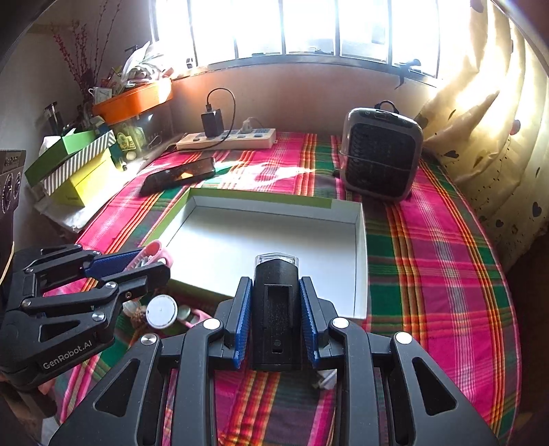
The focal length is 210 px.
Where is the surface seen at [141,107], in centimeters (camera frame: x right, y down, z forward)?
(-35.9, -33.6, 42.2)

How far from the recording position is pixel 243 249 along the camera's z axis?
0.248m

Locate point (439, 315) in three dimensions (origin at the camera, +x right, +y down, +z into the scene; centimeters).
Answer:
(18.1, 9.3, 16.2)

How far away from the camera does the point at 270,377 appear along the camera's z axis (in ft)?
0.487

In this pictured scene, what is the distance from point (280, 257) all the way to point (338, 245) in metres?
0.142

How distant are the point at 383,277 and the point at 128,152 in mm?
717

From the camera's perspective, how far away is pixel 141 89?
393 mm

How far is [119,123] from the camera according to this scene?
0.461m

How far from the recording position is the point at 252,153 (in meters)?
0.435

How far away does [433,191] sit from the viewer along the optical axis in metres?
0.318

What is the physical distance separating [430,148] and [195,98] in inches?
27.50

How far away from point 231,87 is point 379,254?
0.580 meters

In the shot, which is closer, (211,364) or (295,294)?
(211,364)

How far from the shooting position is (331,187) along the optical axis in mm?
328

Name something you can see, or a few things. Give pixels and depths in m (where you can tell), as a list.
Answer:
- dark phone (178, 175): 0.377 m
- small grey heater (381, 154): 0.248 m
- black charger (213, 124): 0.453 m
- cream curtain (487, 113)
- white power strip (228, 139): 0.456 m
- plaid tablecloth (429, 261): 0.214 m

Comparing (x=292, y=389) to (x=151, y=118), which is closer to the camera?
(x=292, y=389)

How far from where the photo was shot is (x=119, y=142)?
20.38 inches

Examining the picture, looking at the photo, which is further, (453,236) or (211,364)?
(453,236)
